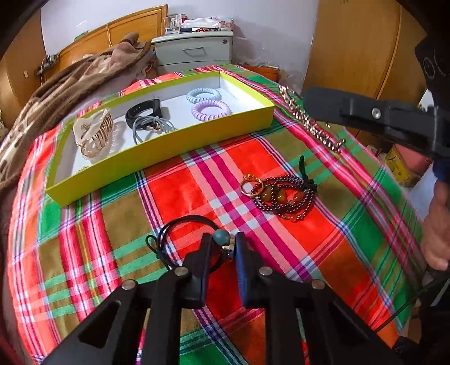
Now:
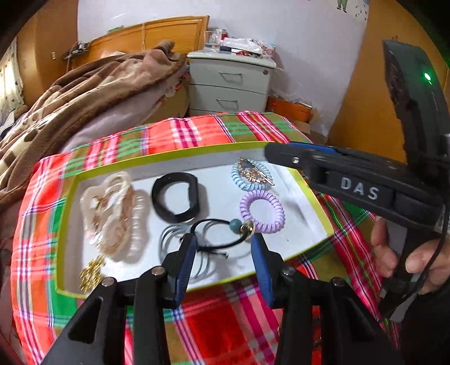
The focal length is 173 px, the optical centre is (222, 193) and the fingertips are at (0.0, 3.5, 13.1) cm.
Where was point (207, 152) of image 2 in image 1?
[166, 86]
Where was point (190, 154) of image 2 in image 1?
[154, 89]
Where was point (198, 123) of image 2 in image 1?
[162, 78]
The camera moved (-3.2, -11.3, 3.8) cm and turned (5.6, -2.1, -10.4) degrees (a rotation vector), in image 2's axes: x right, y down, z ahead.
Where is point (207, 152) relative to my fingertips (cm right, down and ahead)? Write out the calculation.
In image 1: (166, 86)
Lens distortion: too large to triangulate
Depth ≈ 21.3 cm
Right of the camera ≈ -1.9 cm
Down from the camera ≈ -5.2 cm
From the fingertips = (right, down, depth) - fingertips = (-1.9, -5.2, 21.3) - (0.0, 3.5, 13.1) = (-1.9, -8.7, 8.2) cm
Between the fingers? no
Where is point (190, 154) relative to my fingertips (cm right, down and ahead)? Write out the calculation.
In image 1: (154, 89)
Lens distortion: too large to triangulate
Depth ≈ 20.8 cm
Right of the camera ≈ -4.0 cm
Down from the camera ≈ -4.8 cm
From the fingertips = (right, down, depth) - fingertips = (-4.0, -4.8, 20.8) - (0.0, 3.5, 13.1) = (-4.0, -8.3, 7.7) cm
Between the fingers? no
